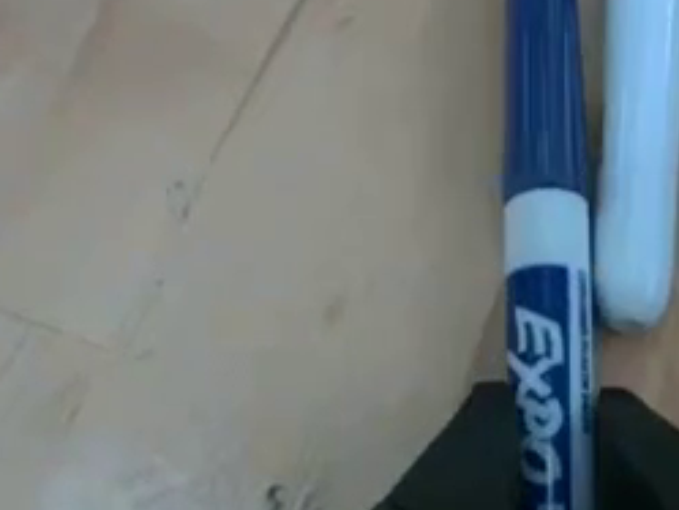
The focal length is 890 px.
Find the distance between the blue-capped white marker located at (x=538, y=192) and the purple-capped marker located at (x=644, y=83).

Best guess: 2.2 cm.

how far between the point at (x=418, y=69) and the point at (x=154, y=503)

6.6 cm or so.

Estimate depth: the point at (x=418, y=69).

Roughly 12.4 cm from the viewpoint.

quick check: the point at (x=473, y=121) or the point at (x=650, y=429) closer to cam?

It looks like the point at (x=650, y=429) is nearer.

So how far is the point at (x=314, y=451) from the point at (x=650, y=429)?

roughly 3.9 cm

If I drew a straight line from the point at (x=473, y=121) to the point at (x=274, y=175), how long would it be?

2.8 cm or so.

